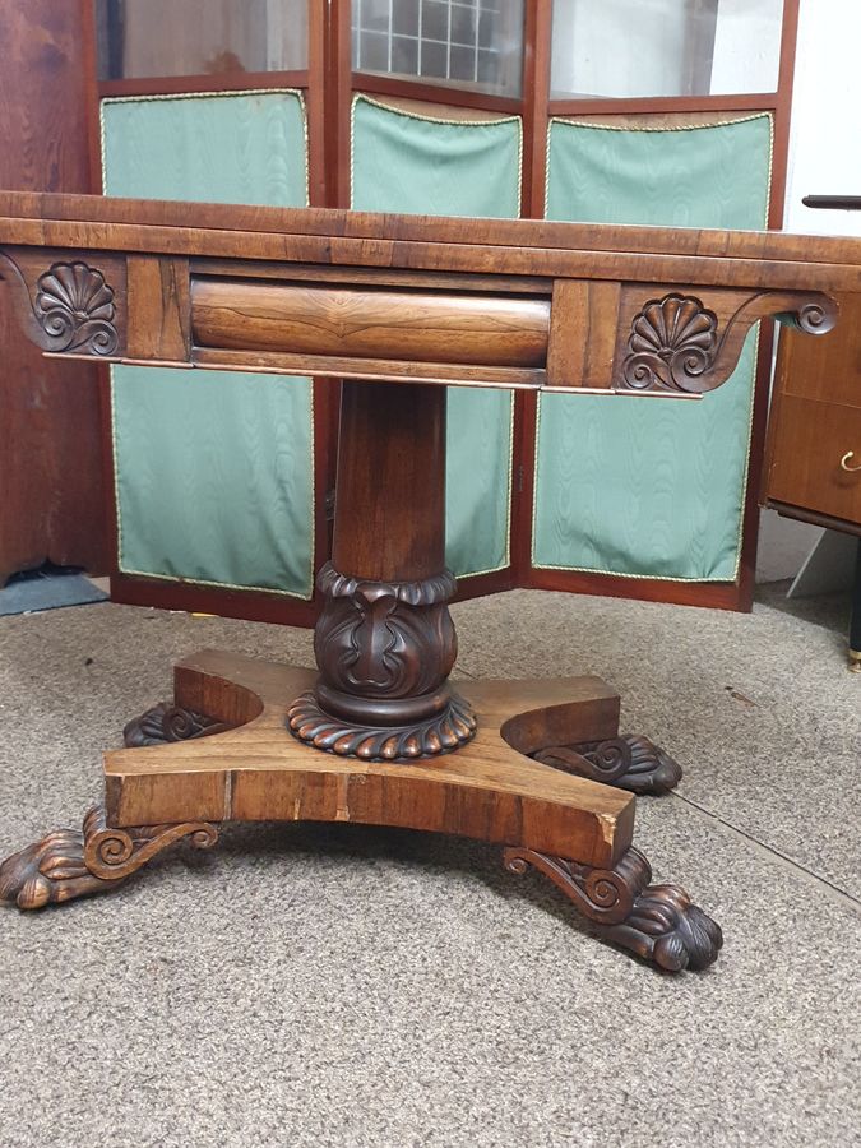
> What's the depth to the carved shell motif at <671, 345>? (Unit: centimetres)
175.4 centimetres.
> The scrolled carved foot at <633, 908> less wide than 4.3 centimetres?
No.
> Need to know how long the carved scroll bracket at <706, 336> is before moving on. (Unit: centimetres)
20.9 centimetres.
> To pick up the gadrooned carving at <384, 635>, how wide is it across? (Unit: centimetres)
15.2 centimetres.
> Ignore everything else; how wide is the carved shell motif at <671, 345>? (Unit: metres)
0.101 metres.
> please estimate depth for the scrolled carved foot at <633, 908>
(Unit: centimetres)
189.7 centimetres.
